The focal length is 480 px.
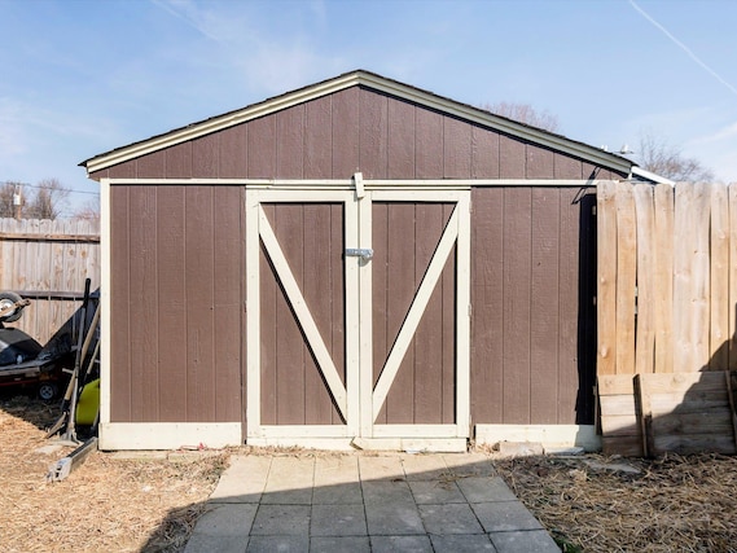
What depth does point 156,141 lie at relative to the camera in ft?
12.5

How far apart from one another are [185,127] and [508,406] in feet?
11.3

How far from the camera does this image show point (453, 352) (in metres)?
3.93

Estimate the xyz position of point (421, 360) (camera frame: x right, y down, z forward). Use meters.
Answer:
(0.44, 0.69, 3.93)

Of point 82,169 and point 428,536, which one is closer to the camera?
point 428,536

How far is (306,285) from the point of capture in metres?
3.92

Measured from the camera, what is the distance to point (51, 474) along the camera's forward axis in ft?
11.1

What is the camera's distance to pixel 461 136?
3922mm

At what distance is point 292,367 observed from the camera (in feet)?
12.8

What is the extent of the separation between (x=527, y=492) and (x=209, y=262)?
116 inches

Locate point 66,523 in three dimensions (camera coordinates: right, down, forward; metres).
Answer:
(-1.80, 1.48, 2.82)

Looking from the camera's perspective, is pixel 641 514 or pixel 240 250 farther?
pixel 240 250

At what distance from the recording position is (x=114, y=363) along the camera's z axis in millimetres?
3884

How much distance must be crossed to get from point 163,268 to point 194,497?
178 cm

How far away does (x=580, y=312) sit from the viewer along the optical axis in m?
3.94

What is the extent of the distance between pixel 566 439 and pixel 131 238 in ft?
12.9

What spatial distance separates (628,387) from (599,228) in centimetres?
130

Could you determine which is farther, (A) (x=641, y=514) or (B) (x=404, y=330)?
(B) (x=404, y=330)

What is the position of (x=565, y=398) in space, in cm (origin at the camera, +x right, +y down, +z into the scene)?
(162, 100, 395)

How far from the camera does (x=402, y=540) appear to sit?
2.66 meters

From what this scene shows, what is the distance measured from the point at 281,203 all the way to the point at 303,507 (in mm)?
2260
